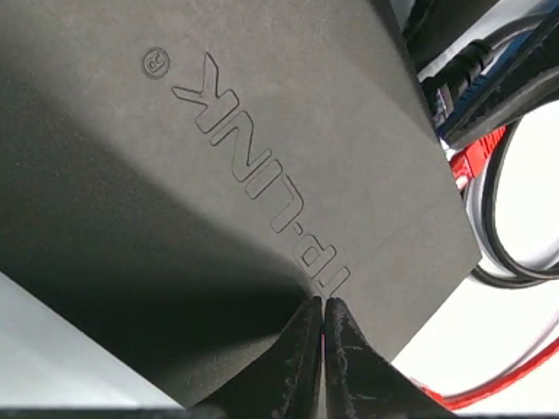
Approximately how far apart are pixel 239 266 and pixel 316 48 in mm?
50

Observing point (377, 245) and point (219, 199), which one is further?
point (377, 245)

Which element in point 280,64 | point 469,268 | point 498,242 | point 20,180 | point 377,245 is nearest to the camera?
point 20,180

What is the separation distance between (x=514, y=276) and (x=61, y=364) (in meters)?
0.196

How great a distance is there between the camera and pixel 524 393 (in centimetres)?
30.0

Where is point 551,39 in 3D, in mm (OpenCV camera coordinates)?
(60, -38, 123)

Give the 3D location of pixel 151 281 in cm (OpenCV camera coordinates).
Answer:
(-2.6, 1.5, 11.6)

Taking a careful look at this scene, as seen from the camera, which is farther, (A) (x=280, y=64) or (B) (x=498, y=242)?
(B) (x=498, y=242)

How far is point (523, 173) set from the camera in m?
0.230

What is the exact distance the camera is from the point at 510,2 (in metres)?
0.193

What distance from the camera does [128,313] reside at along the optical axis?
115mm

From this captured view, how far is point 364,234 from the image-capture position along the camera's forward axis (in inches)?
5.84

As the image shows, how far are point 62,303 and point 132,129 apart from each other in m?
0.035

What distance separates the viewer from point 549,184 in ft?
0.806

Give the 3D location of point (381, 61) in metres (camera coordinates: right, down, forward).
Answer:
(0.024, -0.035, 0.136)

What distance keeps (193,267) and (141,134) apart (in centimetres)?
3.0

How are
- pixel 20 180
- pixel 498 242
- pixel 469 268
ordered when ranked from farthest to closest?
1. pixel 498 242
2. pixel 469 268
3. pixel 20 180

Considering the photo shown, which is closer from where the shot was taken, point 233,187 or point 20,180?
point 20,180

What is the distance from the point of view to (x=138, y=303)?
116 millimetres

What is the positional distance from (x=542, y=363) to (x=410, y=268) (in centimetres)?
17.2

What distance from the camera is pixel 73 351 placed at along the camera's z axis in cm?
13.8

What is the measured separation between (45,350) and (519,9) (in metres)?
0.184

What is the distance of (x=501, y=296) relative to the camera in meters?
0.251
